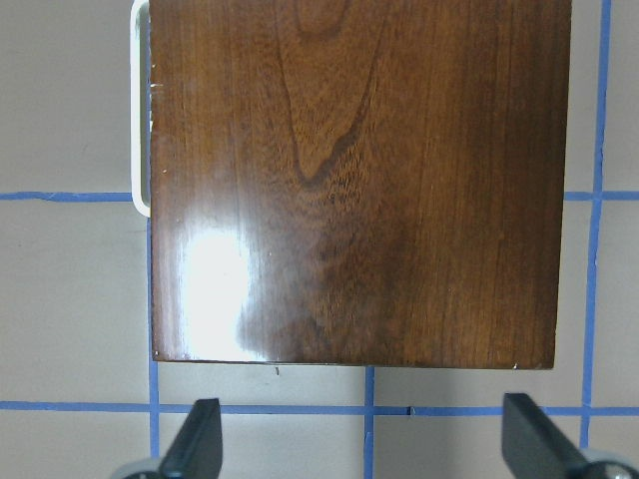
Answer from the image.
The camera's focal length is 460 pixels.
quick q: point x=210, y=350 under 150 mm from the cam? No
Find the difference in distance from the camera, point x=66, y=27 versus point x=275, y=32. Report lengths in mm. 208 mm
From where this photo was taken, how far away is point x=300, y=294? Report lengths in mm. 299 mm
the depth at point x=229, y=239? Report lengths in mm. 297 mm
